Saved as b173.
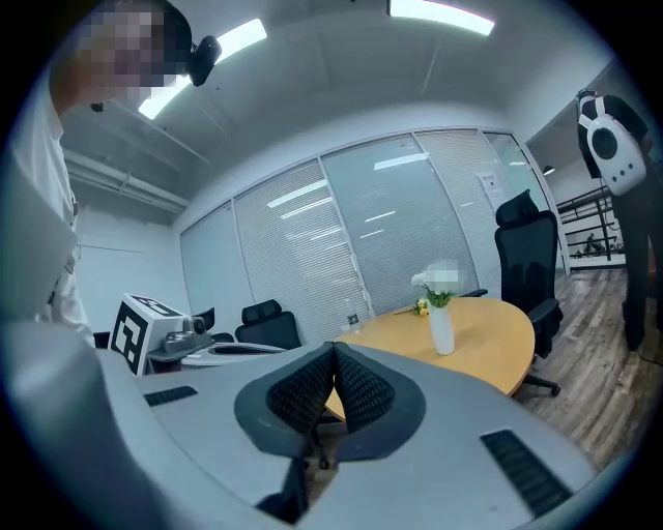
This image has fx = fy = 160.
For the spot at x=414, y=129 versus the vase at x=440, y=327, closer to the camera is the vase at x=440, y=327.
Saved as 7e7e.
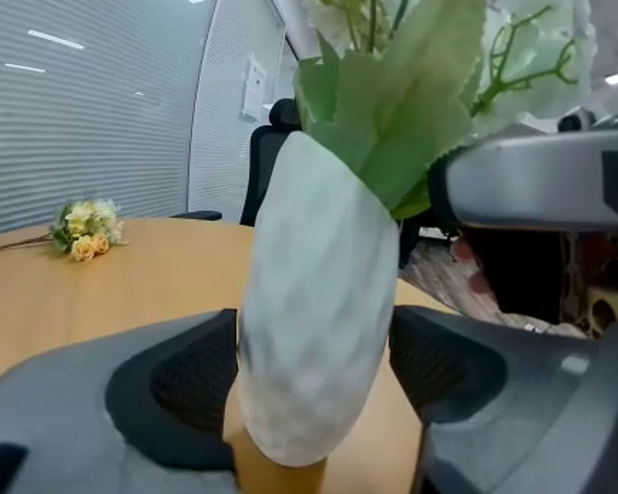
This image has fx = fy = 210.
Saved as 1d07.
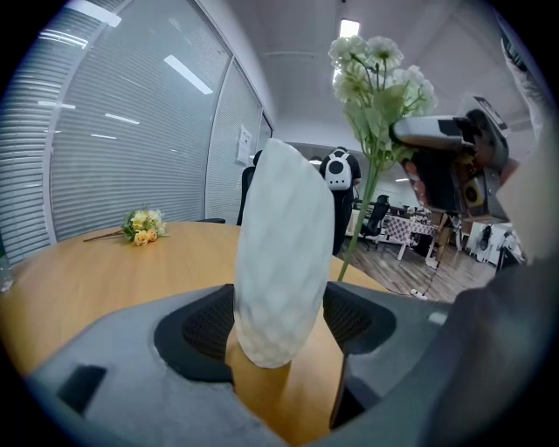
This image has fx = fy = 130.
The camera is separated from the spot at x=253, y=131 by 182 centimeters.
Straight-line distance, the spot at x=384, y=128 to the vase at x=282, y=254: 15 centimeters.
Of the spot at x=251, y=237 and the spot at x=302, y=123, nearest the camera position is the spot at x=251, y=237.
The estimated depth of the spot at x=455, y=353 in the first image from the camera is 41 centimeters.
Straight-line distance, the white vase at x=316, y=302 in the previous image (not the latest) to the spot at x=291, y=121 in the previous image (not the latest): 97 centimeters.
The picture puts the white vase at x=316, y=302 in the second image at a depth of 7 centimeters.
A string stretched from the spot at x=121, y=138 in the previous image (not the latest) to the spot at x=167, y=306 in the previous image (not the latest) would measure 83 centimeters.
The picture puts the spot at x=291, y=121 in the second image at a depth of 85 centimeters.
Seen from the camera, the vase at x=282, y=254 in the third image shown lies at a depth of 7 centimeters.
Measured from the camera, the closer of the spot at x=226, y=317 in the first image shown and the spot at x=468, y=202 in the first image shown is the spot at x=468, y=202 in the first image shown.
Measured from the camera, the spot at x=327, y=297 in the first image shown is 138 centimeters away.
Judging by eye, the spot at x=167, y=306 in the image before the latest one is 27 centimeters from the camera.
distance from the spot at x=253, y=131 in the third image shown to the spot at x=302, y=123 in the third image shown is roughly 173 centimeters
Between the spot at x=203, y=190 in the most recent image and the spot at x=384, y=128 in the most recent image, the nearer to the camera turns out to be the spot at x=384, y=128 in the most recent image.
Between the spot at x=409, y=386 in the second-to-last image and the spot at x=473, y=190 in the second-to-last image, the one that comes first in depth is the spot at x=473, y=190 in the second-to-last image.
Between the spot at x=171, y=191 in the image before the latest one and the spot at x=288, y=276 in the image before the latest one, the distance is 122 centimeters.
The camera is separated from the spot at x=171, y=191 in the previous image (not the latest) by 101 centimeters.
